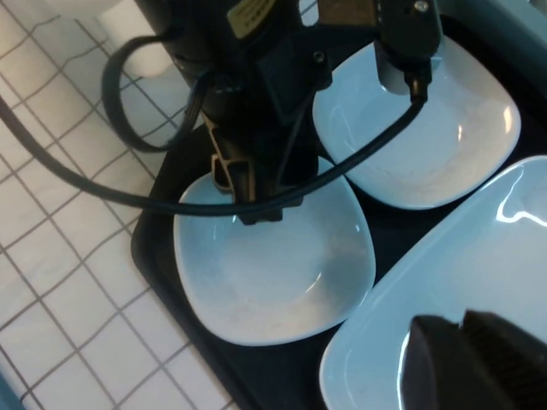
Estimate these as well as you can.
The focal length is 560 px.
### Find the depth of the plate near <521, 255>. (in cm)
37.8 cm.

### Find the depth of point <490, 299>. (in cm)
37.0 cm.

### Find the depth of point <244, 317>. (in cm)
36.6 cm.

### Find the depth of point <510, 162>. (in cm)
40.3 cm.

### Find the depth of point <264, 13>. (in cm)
23.0 cm.

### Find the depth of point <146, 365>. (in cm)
36.7 cm.

